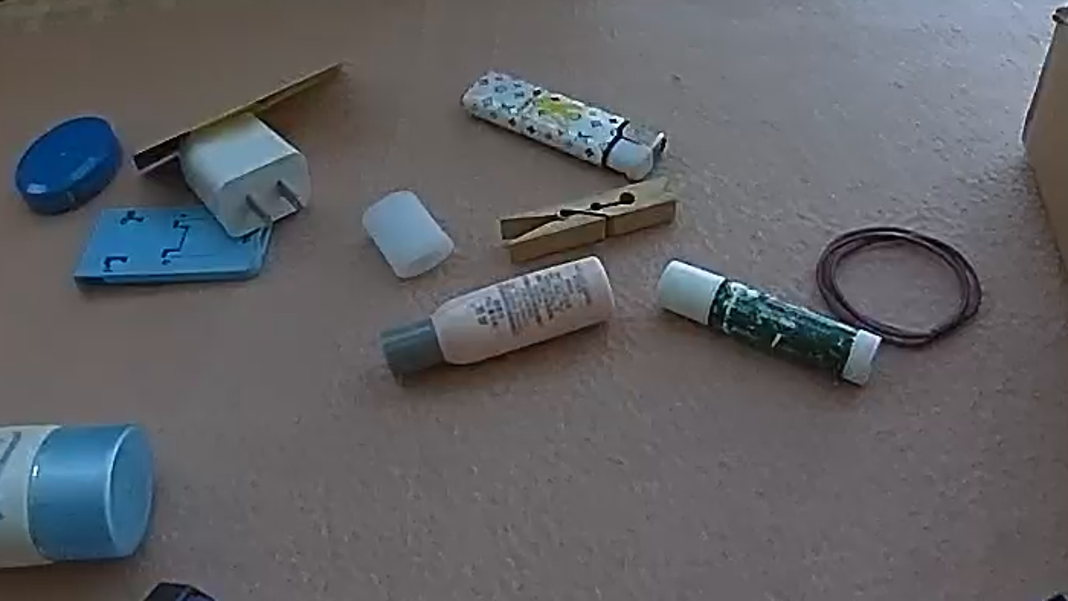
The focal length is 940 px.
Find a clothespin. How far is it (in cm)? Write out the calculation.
Pixel: (542, 232)
Opposite edges: (504, 243), (676, 198)
Apparent size = sqrt((676 - 504)^2 + (243 - 198)^2) = 178 px
Real size ≈ 5.9 cm
Depth = focal length * real size / apparent size = 940 * 5.9 / 178 = 31.2 cm
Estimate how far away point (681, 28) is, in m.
0.393
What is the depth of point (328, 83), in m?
0.380
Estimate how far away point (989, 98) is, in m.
0.361
